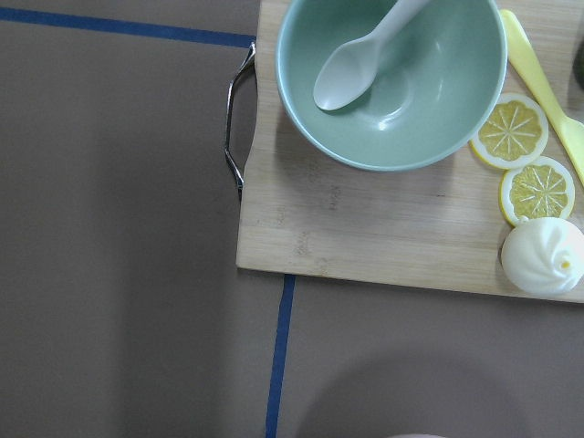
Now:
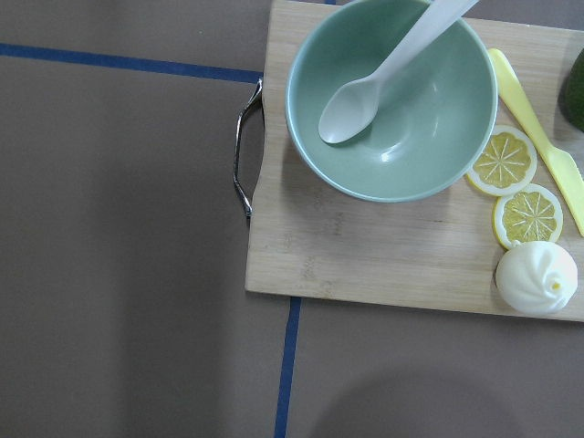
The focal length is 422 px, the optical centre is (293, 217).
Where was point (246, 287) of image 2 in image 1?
[238, 264]
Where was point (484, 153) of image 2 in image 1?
[492, 123]
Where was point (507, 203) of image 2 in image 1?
[515, 177]
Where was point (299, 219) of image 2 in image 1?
[293, 192]
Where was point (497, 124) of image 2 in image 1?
[507, 91]
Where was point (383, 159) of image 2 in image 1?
[383, 126]
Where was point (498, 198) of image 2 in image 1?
[506, 171]
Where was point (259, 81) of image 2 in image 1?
[252, 45]
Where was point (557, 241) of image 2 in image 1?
[568, 218]
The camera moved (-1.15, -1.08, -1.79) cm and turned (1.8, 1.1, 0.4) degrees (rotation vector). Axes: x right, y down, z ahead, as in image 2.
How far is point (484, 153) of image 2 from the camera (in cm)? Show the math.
In image 1: (492, 123)
Lens distortion: small
Corrected for the turn = (492, 123) rotated by (-1.8, -1.1, -0.4) degrees = (480, 136)
Parallax in y = 136 − 153 = -17 px
Pixels from centre = 136 − 217 = -81 px
Depth = (focal length × move down − pixels from centre × move ahead) ÷ parallax = (422 × (-1.08) − (-81) × (-1.79)) ÷ (-17) = (-455.76 − 144.99) ÷ (-17) = -600.75 ÷ (-17) = 35.3 cm
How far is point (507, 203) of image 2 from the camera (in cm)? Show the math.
In image 1: (515, 177)
Lens distortion: small
Corrected for the turn = (515, 177) rotated by (-1.8, -1.1, -0.4) degrees = (504, 189)
Parallax in y = 189 − 203 = -14 px
Pixels from centre = 189 − 217 = -28 px
Depth = (focal length × move down − pixels from centre × move ahead) ÷ parallax = (422 × (-1.08) − (-28) × (-1.79)) ÷ (-14) = (-455.76 − 50.12) ÷ (-14) = -505.88 ÷ (-14) = 36.1 cm
